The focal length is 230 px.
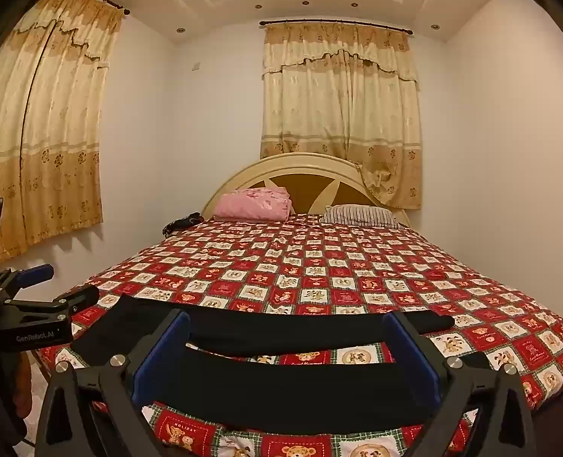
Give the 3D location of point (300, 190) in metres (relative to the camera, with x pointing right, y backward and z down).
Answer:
(0.159, -1.985, -0.330)

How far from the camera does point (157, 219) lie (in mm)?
2164

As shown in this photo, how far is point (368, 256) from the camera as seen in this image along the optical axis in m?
0.961

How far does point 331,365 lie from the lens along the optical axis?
1.073ft

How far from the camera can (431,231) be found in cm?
185.3

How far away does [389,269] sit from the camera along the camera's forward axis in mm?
819

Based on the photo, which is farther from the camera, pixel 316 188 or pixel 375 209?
pixel 316 188

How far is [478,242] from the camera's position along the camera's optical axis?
4.982ft

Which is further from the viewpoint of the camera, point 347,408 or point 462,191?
point 462,191

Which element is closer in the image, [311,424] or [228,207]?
[311,424]

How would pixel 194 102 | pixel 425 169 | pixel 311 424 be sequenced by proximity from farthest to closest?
pixel 194 102, pixel 425 169, pixel 311 424

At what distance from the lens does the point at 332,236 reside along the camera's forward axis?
4.216ft

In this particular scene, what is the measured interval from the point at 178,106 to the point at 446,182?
277.8cm

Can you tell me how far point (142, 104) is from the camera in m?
1.707

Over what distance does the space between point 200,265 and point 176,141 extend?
182.2 centimetres

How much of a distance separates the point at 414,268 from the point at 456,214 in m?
1.513

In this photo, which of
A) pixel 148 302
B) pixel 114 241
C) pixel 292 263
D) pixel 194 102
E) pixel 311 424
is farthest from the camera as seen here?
pixel 194 102

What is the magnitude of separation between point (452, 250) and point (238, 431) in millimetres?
2360

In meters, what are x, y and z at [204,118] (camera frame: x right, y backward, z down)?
(-0.766, -2.042, -1.104)

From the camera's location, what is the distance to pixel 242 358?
0.376 m

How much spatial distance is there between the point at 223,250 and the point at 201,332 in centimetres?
66.0

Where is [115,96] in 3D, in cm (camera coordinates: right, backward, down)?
(-138.4, -133.9, -113.1)

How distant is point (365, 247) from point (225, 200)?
111.8cm
